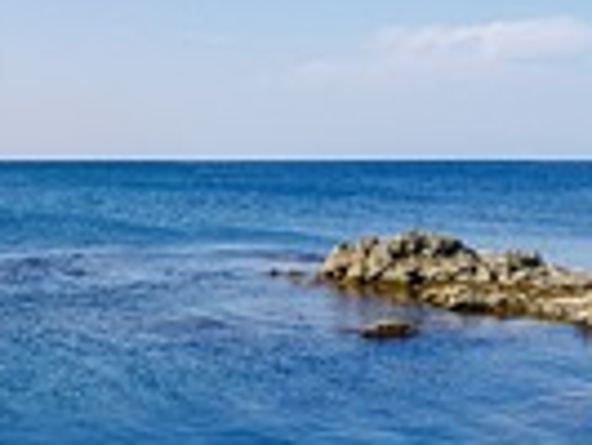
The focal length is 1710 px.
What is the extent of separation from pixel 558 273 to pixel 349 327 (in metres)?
14.5

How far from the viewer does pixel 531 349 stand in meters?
47.7

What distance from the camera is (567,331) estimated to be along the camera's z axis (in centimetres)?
5127

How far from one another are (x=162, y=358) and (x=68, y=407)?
26.6ft

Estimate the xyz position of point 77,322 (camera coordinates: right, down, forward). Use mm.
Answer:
(-6874, 3263, 57016)

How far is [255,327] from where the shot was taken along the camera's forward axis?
180ft

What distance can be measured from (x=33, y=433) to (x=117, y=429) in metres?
1.69

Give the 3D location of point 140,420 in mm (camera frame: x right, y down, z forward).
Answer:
(-3266, 4285, 37759)

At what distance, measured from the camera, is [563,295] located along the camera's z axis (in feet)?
198

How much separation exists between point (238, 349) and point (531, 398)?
40.1ft

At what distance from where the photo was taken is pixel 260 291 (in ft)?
220

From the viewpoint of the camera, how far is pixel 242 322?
5622cm

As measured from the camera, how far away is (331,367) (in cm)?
4534

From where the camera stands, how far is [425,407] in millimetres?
38393

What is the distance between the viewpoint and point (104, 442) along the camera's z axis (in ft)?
116

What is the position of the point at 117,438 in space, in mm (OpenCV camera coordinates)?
(-3531, 4408, 35708)

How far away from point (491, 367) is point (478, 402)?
5.77 meters
